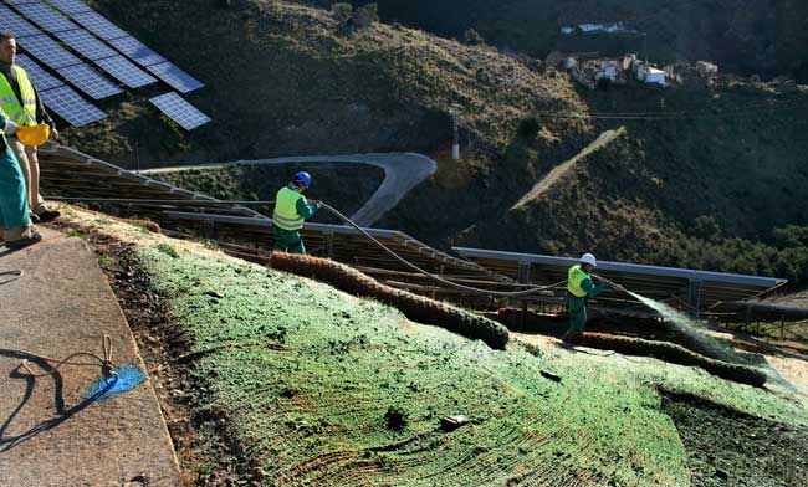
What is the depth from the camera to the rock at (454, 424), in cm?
765.2
